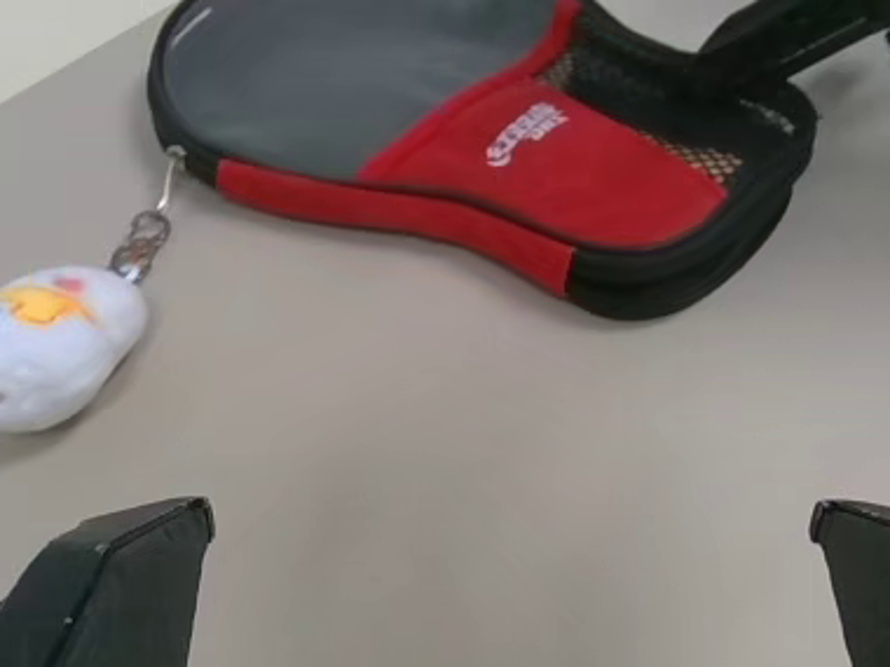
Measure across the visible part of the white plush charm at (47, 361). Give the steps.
True size ~ 4.6 cm
Edge pixels: (9, 284), (74, 414)
Size in the image = sqrt((74 - 9)**2 + (414 - 284)**2) = 145 px
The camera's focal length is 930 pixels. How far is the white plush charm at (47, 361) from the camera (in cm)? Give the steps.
Depth = focal length * true size / size in the image = 930 * 4.6 / 145 = 29.5 cm
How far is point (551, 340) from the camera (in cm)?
28.8
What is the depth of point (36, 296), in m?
0.283
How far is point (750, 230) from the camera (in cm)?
29.0
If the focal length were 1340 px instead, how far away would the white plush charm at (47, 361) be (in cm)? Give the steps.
Depth = focal length * true size / size in the image = 1340 * 4.6 / 145 = 42.5 cm
